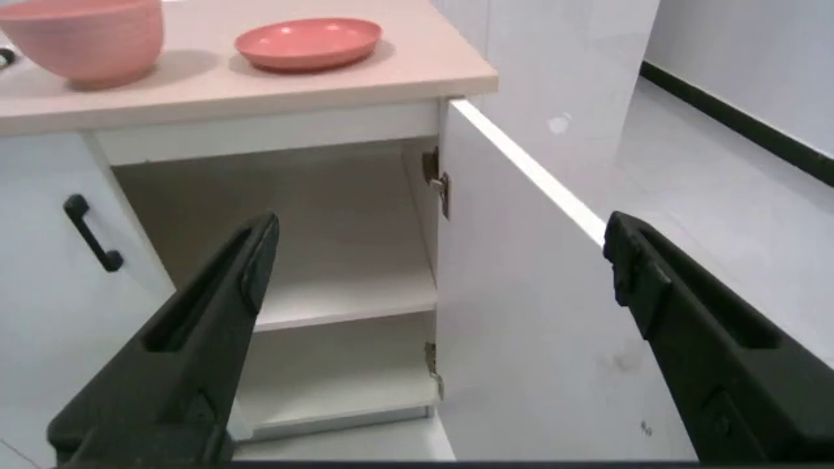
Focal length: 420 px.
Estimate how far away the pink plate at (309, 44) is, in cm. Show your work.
Actual span ≈ 16.0 cm
Edge pixels: (235, 44), (374, 44)
Span in pixels = 374 - 235 = 139 px
Depth = focal length * actual span / span in pixels = 420 * 16.0 / 139 = 48.3 cm
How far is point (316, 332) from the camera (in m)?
0.903
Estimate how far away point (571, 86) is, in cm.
107.6
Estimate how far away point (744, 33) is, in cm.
153.8
